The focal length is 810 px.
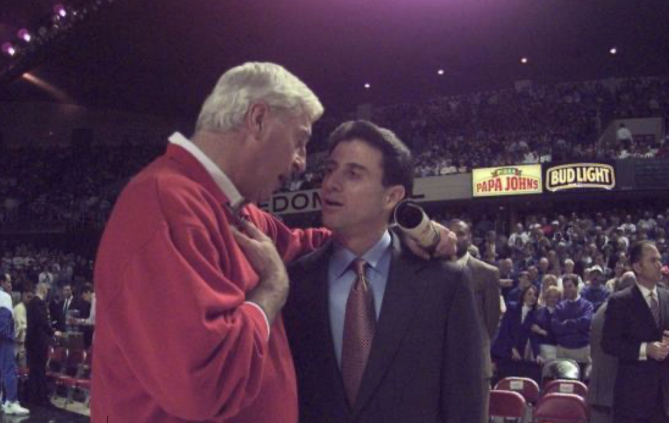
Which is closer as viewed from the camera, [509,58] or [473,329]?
[473,329]

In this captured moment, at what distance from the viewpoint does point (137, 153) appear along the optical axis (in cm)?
2912

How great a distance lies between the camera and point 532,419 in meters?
6.19

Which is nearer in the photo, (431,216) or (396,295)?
(396,295)

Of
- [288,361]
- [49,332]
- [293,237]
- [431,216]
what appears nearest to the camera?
[288,361]

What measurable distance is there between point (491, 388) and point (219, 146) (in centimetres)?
594

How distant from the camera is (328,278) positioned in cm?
204

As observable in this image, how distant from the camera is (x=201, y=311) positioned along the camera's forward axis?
1.37 m

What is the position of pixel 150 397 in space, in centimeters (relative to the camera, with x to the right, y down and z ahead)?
(-34, 34, 148)

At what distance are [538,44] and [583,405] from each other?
21.2m

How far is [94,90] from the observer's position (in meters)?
28.3

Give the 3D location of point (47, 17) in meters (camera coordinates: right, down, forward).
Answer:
(-6.65, -4.48, 18.76)

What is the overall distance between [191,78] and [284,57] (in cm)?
355

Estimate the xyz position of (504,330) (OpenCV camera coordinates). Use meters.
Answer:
(1.84, 1.29, 8.82)

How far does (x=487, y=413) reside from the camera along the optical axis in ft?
6.35

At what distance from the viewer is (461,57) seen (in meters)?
26.7

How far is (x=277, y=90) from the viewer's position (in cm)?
165

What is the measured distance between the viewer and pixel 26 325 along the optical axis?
36.0 ft

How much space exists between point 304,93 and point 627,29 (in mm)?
24818

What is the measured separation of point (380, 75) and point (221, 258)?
26936 mm

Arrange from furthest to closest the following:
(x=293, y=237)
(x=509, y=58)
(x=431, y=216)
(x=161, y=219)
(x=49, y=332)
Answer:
(x=509, y=58)
(x=431, y=216)
(x=49, y=332)
(x=293, y=237)
(x=161, y=219)

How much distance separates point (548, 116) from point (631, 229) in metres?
10.1
